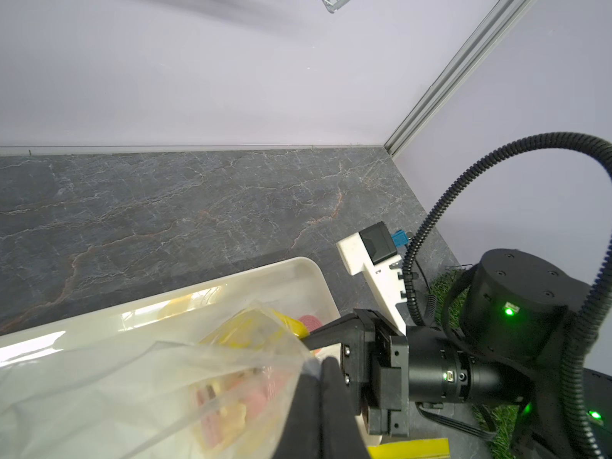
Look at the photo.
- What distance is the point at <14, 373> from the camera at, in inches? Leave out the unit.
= 8.6
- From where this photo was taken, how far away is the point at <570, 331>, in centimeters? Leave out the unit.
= 14.0
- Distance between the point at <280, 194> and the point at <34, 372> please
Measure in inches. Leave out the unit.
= 12.8
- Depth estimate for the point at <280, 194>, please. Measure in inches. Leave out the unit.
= 17.2
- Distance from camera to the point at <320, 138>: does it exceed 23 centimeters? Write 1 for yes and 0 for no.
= 1
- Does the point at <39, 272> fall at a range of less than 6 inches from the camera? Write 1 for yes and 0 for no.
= 0
